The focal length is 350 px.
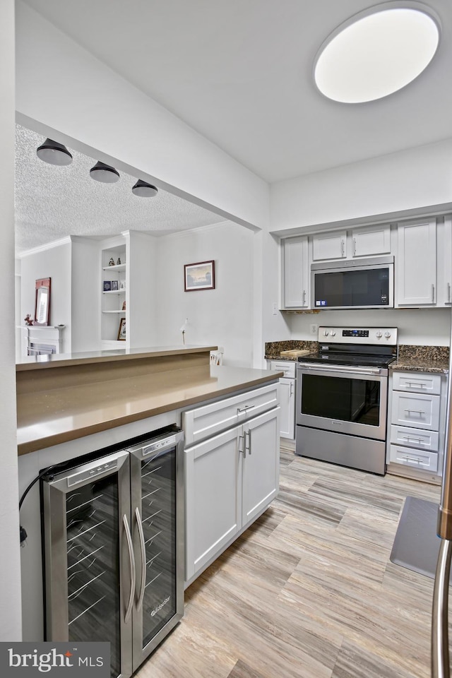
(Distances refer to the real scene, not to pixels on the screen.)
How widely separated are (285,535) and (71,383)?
59.0 inches

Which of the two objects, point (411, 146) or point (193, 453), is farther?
point (411, 146)

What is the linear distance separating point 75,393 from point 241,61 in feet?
6.30

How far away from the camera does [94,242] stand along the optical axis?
212 inches

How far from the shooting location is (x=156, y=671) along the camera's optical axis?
127 centimetres

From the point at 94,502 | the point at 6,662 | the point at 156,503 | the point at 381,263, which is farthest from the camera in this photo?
the point at 381,263

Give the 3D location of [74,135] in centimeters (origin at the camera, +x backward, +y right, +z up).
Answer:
(-171, -74, 99)

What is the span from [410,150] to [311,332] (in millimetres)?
1859

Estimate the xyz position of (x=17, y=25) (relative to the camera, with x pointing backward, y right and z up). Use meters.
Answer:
(-1.50, -0.89, 1.34)

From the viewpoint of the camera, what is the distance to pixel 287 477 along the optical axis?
2.84m

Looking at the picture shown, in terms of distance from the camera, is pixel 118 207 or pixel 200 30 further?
pixel 118 207

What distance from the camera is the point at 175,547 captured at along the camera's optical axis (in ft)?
4.75

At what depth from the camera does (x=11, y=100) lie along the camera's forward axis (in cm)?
86

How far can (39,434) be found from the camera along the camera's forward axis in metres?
1.02

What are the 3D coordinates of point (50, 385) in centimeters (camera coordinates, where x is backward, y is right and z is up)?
(-159, -80, -21)

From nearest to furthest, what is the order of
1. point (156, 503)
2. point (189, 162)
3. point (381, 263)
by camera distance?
point (156, 503), point (189, 162), point (381, 263)

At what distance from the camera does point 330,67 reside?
6.15ft

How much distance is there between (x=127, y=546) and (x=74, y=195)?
11.2ft

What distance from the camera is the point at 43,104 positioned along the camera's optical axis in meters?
1.58

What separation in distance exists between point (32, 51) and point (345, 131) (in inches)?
78.3

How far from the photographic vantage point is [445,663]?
26 centimetres

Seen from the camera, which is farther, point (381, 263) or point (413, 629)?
point (381, 263)

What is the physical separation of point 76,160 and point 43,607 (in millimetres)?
2947
